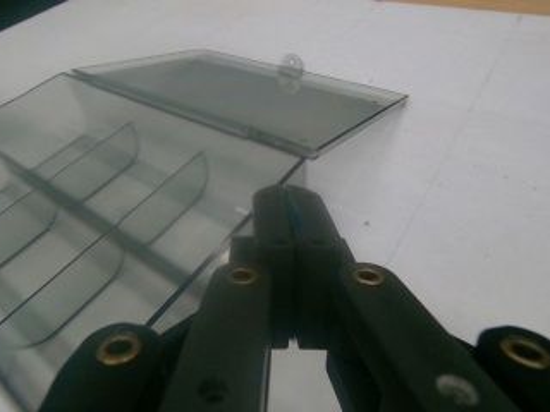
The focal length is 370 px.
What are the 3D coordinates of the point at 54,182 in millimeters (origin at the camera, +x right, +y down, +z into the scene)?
(-138, -14, 225)

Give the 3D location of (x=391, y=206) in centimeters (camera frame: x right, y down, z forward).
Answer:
(5.7, 0.0, 19.0)

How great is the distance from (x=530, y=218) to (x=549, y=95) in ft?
0.37

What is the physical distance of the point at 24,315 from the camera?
0.16 m

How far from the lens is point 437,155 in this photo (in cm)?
21.2

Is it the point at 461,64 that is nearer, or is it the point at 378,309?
the point at 378,309

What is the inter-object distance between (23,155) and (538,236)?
0.30 metres

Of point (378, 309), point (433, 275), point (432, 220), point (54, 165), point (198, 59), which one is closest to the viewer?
point (378, 309)

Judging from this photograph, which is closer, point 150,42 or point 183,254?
point 183,254

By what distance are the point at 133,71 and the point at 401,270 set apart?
278 mm

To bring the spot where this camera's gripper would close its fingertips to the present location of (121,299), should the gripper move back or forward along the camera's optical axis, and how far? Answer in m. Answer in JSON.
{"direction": "forward", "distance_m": 0.051}

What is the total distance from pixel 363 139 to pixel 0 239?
0.21 m

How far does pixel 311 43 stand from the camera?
322mm

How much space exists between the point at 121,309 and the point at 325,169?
128mm

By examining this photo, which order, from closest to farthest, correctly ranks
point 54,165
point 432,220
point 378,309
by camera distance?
1. point 378,309
2. point 432,220
3. point 54,165

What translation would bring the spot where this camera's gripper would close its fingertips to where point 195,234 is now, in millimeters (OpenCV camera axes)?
(-43, 8, 75)

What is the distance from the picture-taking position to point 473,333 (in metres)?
0.14

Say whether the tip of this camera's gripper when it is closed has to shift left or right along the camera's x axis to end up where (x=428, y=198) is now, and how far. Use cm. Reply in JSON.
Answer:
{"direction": "right", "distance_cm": 7.4}

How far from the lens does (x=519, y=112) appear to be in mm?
233

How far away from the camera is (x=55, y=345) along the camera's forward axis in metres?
0.15

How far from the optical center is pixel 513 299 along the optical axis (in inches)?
5.97

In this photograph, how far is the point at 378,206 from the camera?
0.19m

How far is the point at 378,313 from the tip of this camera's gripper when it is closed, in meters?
0.05

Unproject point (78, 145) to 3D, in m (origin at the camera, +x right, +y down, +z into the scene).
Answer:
(-0.136, -0.042, 0.250)

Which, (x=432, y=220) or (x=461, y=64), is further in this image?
(x=461, y=64)

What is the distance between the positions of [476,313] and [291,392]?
7.8 centimetres

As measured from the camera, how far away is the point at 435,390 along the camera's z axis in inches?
1.89
